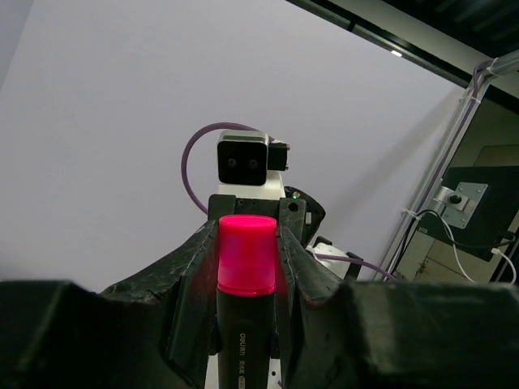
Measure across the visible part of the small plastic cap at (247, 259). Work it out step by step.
True span ≈ 3.6 cm
Edge pixels: (247, 296), (248, 216)
Span in the image = √((248 - 247)² + (296 - 216)²) = 80 px
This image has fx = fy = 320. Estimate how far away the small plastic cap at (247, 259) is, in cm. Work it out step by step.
Distance = focal length × true span / span in the image = 320 × 3.6 / 80 = 14.4 cm
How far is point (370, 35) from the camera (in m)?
2.309
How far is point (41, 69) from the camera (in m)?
0.728
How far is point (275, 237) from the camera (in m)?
0.144
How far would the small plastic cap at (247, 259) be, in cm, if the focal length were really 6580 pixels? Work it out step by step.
Distance = focal length × true span / span in the image = 6580 × 3.6 / 80 = 296.1 cm
